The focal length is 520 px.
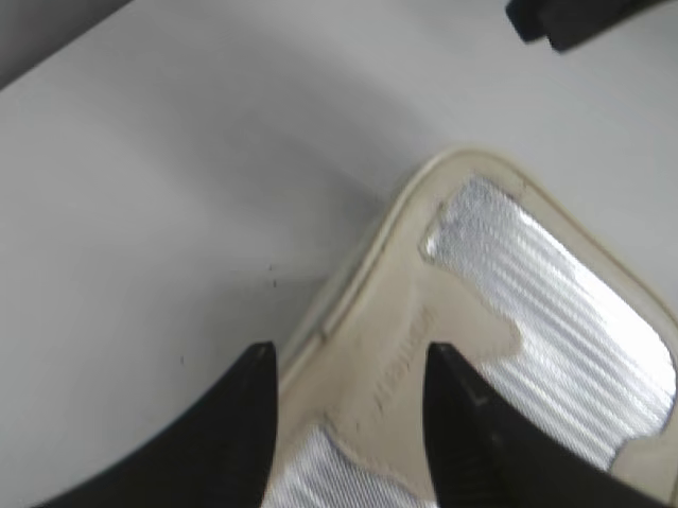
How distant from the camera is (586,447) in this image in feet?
0.649

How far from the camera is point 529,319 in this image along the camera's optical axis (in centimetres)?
21.2

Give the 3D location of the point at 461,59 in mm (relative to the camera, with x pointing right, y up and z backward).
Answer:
(107, 170, -453)

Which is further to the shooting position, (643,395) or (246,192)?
(246,192)

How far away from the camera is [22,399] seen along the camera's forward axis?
0.286 m

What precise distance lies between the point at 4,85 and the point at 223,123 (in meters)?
0.160

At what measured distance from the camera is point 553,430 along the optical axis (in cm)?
19.8

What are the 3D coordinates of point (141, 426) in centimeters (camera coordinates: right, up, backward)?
(-10.9, -9.5, -29.3)

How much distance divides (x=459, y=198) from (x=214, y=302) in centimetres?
17.4

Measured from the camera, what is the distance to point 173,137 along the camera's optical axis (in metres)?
0.364

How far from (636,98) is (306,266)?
1.177ft

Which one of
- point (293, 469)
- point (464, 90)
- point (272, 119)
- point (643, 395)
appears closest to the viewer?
point (293, 469)

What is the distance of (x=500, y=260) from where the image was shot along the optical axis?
21.9 centimetres

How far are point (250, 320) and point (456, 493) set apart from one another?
24.5cm

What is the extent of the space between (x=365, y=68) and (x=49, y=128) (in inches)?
9.38

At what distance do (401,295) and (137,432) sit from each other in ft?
0.592

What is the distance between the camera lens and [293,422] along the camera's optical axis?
17.4 centimetres

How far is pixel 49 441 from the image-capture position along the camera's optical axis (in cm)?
28.1

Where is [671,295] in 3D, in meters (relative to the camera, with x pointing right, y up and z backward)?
(0.254, -0.031, -0.404)

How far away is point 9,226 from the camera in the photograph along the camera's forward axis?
31.9 centimetres

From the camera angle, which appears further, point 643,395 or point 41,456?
point 41,456

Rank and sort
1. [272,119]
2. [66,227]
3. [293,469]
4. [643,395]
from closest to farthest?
[293,469] < [643,395] < [66,227] < [272,119]

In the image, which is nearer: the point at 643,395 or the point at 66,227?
the point at 643,395
